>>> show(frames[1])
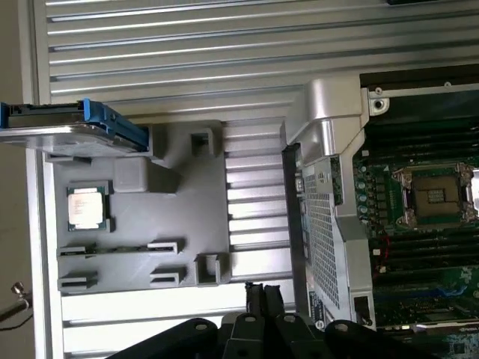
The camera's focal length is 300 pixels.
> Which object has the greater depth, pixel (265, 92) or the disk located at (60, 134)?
Pixel (265, 92).
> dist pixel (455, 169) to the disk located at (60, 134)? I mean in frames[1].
About 42.6 cm.
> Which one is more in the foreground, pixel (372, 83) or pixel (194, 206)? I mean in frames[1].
Pixel (372, 83).
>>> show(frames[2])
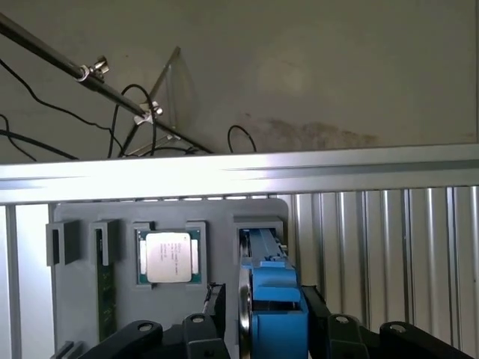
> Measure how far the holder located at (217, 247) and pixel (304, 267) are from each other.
About 8.2 cm.
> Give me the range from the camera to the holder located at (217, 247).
About 25.9 cm.
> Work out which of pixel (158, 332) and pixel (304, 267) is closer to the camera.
Pixel (158, 332).
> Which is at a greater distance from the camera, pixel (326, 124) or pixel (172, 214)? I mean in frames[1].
Pixel (172, 214).
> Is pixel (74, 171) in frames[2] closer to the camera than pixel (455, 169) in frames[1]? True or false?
True.
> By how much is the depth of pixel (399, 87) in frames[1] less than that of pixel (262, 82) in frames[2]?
88.7 cm.
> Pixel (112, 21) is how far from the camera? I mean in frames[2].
About 110.1 cm.
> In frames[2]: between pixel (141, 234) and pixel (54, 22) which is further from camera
Pixel (54, 22).
